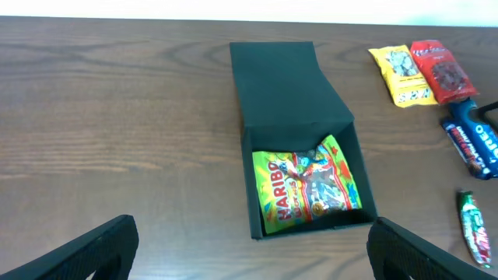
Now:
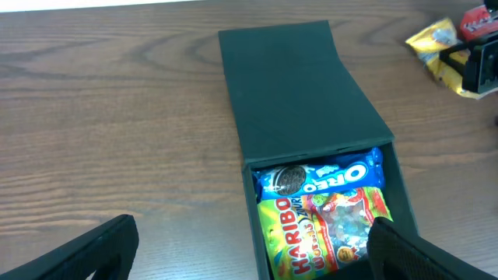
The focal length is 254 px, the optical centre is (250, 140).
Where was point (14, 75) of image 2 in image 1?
[75, 60]
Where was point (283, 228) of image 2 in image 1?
[272, 184]
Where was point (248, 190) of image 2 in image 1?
[246, 152]
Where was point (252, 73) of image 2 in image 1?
[253, 72]
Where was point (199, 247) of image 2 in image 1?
[204, 195]
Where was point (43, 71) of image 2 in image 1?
[96, 59]
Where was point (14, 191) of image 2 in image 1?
[66, 142]
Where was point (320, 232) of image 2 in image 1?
[300, 188]
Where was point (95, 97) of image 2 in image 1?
[134, 80]
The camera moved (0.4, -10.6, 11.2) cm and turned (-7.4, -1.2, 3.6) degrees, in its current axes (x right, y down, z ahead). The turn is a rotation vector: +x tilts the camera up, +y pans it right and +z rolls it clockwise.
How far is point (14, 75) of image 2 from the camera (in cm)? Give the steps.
In image 1: (75, 60)
Lens distortion: small
Corrected for the turn = (75, 60) rotated by (7.4, 1.2, -3.6) degrees = (69, 35)
Disparity in x = 69 − 14 = 55 px
Pixels from centre = 69 − 250 = -181 px
Depth = (focal length × move right − pixels from centre × move ahead) / disparity = (254 × 0.4 − (-181) × 11.2) / 55 = (101.6 − (-2027.2)) / 55 = 2128.8 / 55 = 38.7 cm
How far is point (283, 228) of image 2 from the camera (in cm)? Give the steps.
In image 1: (272, 184)
Lens distortion: small
Corrected for the turn = (272, 184) rotated by (7.4, 1.2, -3.6) degrees = (279, 149)
Disparity in y = 149 − 228 = -79 px
Pixels from centre = 149 − 140 = 9 px
Depth = (focal length × move down − pixels from centre × move ahead) / disparity = (254 × (-10.6) − 9 × 11.2) / (-79) = (-2692.4 − 100.8) / (-79) = -2793.2 / (-79) = 35.4 cm
